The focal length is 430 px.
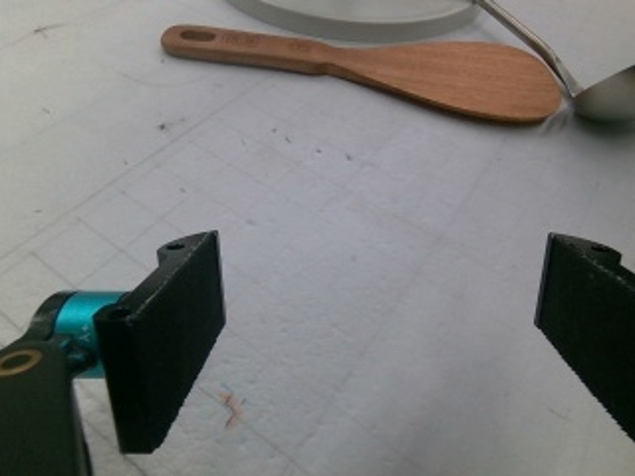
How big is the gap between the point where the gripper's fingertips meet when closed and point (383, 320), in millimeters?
45

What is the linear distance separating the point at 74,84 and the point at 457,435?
238 millimetres

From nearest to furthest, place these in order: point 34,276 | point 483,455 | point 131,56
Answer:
1. point 483,455
2. point 34,276
3. point 131,56

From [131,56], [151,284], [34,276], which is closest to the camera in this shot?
[151,284]

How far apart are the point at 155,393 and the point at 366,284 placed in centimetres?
9.7

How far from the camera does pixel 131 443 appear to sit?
0.238ft

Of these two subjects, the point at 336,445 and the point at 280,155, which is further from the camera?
the point at 280,155

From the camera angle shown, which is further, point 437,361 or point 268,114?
point 268,114

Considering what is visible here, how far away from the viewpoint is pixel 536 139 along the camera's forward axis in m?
0.22

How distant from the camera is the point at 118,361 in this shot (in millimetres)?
69

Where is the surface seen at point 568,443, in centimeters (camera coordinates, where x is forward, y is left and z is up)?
(12.7, -7.7, -6.3)

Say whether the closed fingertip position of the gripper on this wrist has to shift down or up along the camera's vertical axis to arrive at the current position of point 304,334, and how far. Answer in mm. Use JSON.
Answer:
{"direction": "down", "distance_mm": 25}

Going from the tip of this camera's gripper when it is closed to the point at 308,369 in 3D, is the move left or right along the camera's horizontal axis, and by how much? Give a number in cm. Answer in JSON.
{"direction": "left", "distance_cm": 1.8}

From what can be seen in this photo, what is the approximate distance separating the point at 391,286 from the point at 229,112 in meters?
0.12

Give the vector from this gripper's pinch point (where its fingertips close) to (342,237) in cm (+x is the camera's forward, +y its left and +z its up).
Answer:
(6.0, 0.5, 0.8)

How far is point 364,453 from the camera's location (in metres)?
0.12

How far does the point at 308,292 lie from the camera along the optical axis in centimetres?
15.6

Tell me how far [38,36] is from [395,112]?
20.7 centimetres

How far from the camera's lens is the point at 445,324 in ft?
0.49

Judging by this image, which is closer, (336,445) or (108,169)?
(336,445)

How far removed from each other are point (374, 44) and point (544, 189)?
0.14 meters

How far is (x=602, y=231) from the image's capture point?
0.18 metres

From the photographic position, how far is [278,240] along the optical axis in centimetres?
17.0

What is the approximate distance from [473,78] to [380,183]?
0.323 ft

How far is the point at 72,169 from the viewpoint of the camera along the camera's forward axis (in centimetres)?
18.9

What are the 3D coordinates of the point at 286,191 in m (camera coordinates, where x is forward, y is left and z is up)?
(0.186, 0.013, 0.020)

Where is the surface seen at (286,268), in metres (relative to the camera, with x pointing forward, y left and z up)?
(0.162, 0.011, -0.012)
